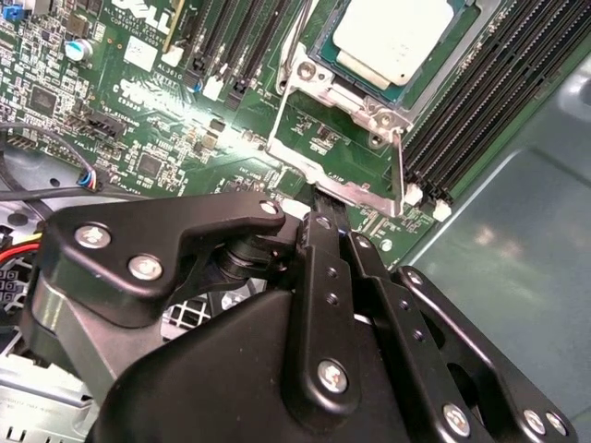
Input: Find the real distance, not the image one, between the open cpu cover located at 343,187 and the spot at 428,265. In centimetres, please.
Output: 9.0 centimeters
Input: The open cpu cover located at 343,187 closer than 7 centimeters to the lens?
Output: no
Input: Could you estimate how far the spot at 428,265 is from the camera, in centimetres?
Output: 21.7 centimeters
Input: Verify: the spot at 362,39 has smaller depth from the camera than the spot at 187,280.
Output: no
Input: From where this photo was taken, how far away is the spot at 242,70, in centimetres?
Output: 17.3 centimeters
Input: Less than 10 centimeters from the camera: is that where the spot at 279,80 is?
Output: no
